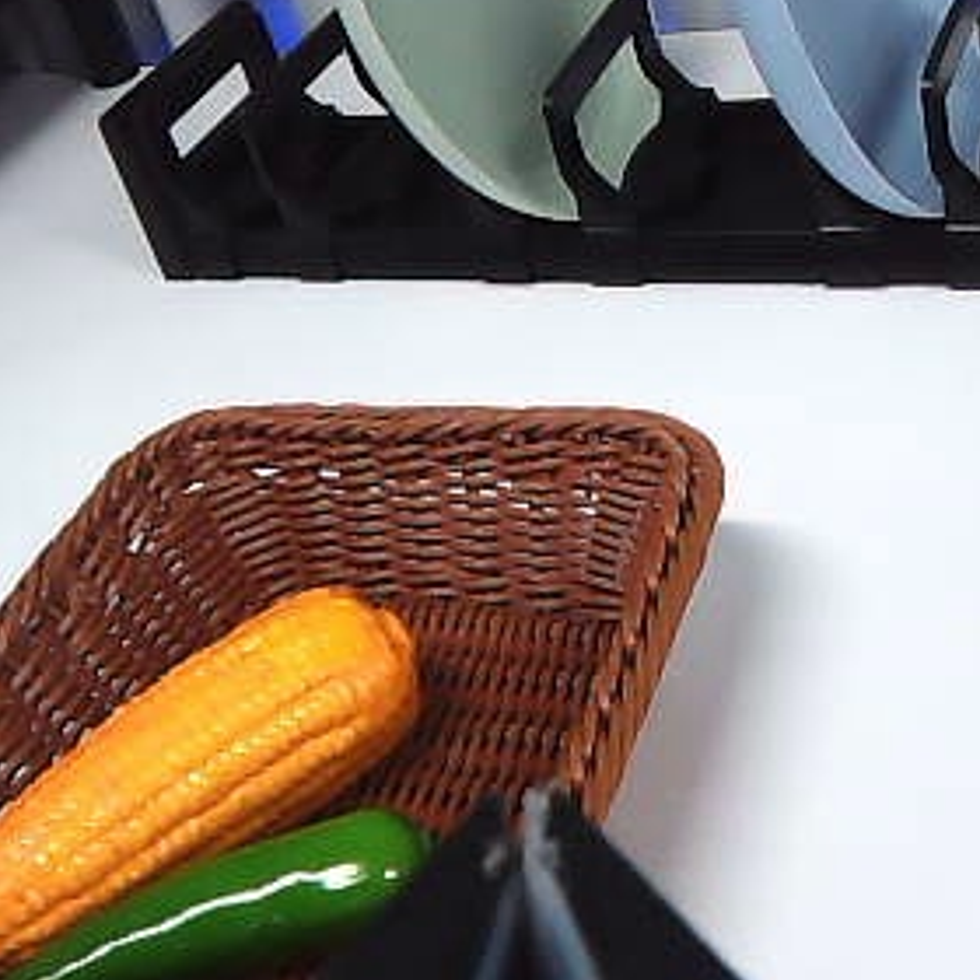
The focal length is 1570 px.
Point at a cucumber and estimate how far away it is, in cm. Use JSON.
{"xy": [225, 908], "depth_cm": 37.4}
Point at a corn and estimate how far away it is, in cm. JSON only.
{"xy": [190, 771], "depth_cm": 39.4}
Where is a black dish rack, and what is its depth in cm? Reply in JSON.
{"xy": [680, 173], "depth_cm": 65.2}
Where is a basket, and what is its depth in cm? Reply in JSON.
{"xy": [533, 519], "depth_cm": 46.3}
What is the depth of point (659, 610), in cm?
38.9
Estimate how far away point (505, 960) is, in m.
0.107
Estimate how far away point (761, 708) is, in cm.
44.7
